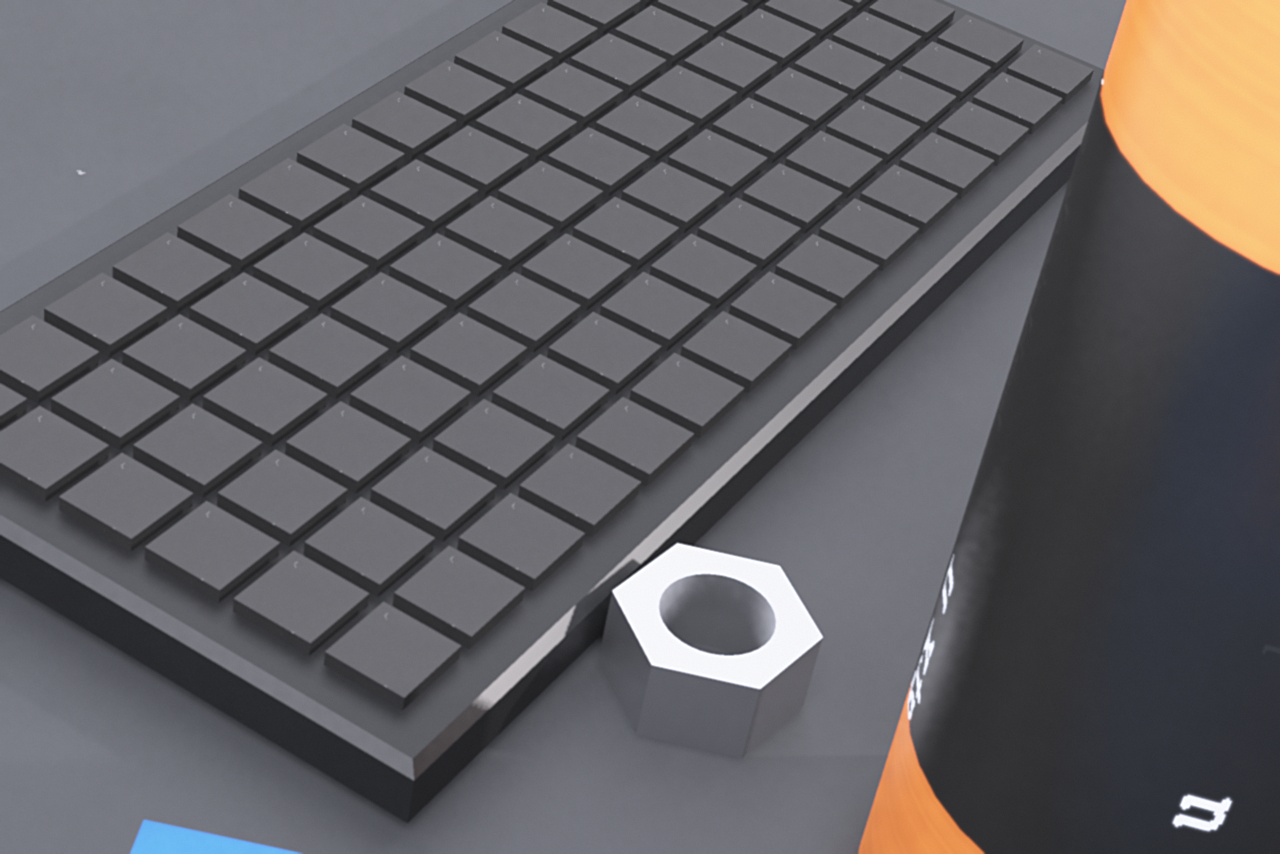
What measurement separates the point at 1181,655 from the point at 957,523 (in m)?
0.162

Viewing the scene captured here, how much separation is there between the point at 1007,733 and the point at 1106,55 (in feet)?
1.094

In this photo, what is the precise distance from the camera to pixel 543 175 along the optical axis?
1.749ft

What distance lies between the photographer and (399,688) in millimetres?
408

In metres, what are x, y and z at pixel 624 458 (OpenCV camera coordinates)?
(-0.003, 0.006, 0.463)

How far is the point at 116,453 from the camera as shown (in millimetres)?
446

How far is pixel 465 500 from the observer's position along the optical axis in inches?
17.59

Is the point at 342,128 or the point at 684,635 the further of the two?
the point at 342,128

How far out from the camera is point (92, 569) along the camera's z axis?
42.2 cm

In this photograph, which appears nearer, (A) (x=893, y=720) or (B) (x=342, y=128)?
(A) (x=893, y=720)

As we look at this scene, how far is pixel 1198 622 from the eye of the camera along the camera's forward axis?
0.326 meters

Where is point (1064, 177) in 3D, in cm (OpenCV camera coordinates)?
(9.9, -5.8, 59.1)

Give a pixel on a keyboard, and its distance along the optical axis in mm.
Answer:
[500, 349], 483 mm

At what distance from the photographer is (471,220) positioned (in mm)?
516

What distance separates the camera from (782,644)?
1.413ft

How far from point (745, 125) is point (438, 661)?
0.191 meters

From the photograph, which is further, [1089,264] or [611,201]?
[611,201]

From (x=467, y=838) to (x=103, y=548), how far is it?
80 mm
